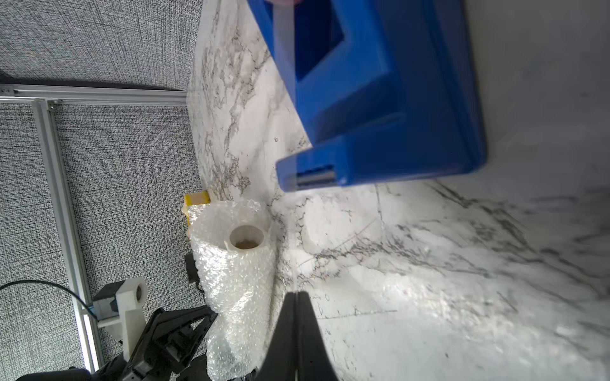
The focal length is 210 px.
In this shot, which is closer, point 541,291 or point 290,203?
point 541,291

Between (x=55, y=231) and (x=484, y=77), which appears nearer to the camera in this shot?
(x=484, y=77)

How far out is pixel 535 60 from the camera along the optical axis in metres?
0.066

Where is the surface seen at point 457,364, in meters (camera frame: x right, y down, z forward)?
(0.079, 0.082, 0.105)

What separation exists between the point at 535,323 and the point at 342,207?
0.330ft

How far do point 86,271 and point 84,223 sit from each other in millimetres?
146

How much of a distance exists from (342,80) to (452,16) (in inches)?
1.59

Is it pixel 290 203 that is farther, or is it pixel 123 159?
pixel 123 159

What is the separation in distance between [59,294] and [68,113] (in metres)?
0.517

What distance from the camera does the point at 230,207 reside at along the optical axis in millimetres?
260

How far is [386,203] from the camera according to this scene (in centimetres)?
12.5

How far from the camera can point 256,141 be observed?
27.7 cm

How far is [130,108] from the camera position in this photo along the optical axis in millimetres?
742

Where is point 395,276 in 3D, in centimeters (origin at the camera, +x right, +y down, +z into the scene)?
(5.9, 5.1, 12.8)

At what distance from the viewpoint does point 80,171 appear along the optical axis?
0.680m

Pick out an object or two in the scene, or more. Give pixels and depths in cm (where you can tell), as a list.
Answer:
- blue tape dispenser (380, 98)
- vase (247, 237): 26.8 cm

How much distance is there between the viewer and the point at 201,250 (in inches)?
9.49

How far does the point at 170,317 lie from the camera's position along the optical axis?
0.995ft
